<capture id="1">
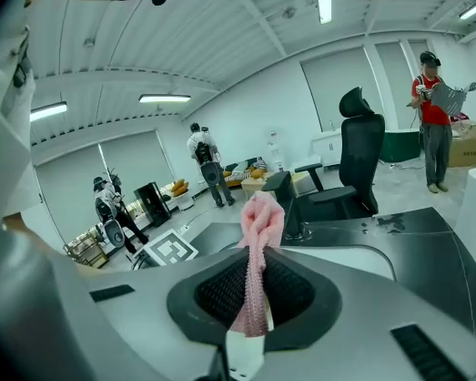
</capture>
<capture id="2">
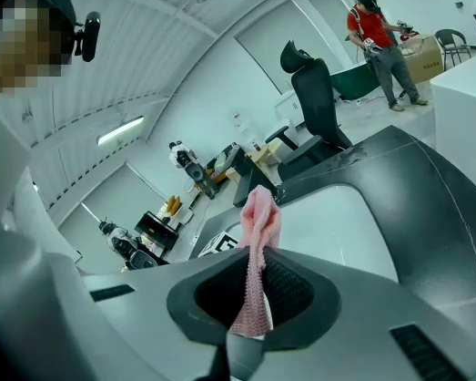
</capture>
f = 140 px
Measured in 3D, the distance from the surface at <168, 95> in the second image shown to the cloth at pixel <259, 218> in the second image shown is 405 cm.
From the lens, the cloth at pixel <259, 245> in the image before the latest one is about 11 cm away.
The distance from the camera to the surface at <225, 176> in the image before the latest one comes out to 377 cm.
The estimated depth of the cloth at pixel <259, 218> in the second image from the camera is 12 cm.
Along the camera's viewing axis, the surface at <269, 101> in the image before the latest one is 278 cm out.
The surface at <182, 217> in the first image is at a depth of 325 cm.
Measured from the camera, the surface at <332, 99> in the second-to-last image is 219 cm away.
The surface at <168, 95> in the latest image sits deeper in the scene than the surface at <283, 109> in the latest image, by 54 cm.
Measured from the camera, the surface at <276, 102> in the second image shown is 239 cm away.
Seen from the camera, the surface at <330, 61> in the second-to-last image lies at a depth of 182 cm.
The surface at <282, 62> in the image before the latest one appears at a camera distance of 227 cm.
